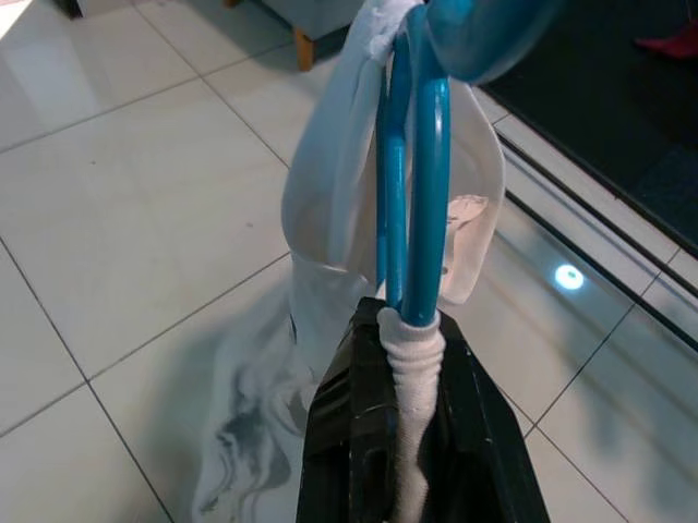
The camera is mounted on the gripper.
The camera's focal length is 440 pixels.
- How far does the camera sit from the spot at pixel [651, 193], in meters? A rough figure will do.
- 0.98 meters.
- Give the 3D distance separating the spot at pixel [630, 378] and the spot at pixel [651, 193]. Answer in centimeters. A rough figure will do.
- It comes to 45 centimeters.
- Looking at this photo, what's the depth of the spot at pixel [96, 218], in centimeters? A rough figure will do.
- Roughly 81 centimeters.
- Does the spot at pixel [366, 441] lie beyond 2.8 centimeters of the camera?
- yes
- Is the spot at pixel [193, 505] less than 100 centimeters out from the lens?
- yes
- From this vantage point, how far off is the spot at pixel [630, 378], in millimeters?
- Looks like 786 millimeters.
